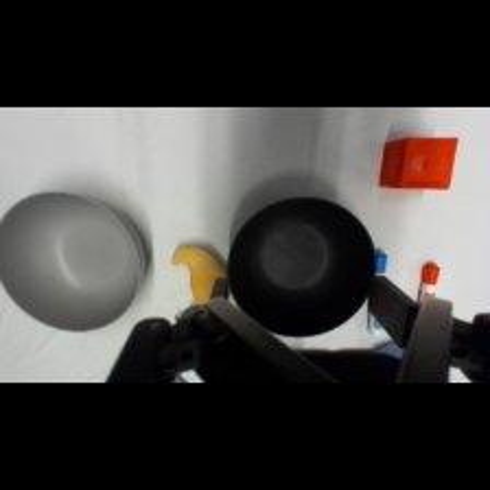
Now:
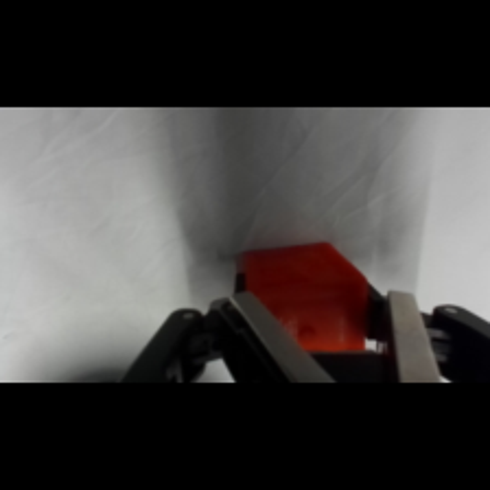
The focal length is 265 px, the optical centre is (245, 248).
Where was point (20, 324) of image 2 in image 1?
[262, 168]
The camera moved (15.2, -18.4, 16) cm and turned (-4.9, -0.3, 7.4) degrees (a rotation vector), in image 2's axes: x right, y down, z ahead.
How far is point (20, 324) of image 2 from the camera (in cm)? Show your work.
Match in image 1: (262, 168)
Lens distortion: small
With the camera's turn undone = (262, 168) rotated by (4.9, 0.3, -7.4) degrees = (252, 141)
Disparity in x = 252 − 20 = 232 px
Pixels from centre = 252 − 245 = 7 px
Depth = (focal length × move right − pixels from centre × move ahead) / disparity = (265 × 15.2 − 7 × 16) / 232 = (4028 − 112) / 232 = 3916 / 232 = 16.9 cm
